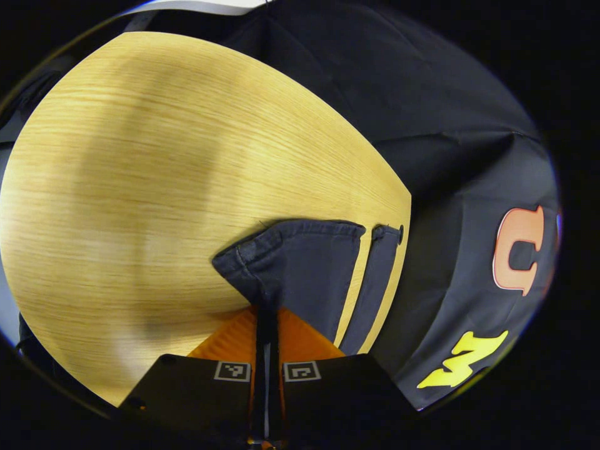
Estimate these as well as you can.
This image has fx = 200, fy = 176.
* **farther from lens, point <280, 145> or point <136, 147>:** point <280, 145>
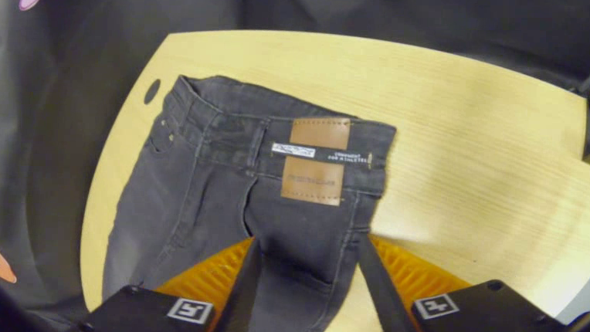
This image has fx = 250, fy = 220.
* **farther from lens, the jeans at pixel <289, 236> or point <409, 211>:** jeans at pixel <289, 236>
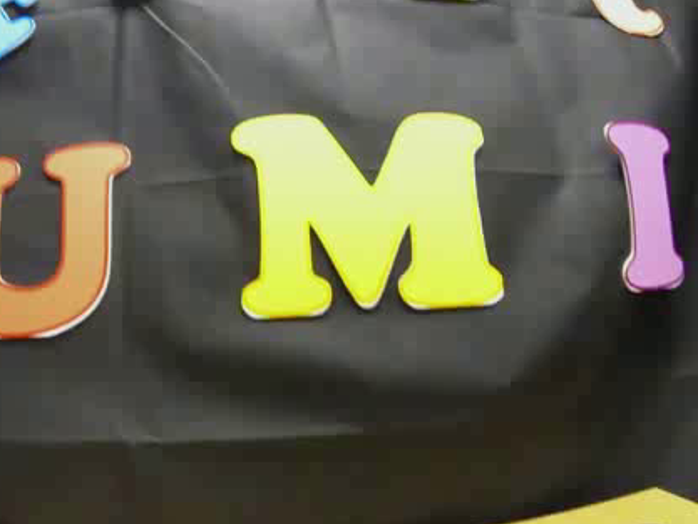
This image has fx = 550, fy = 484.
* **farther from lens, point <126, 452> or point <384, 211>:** point <384, 211>
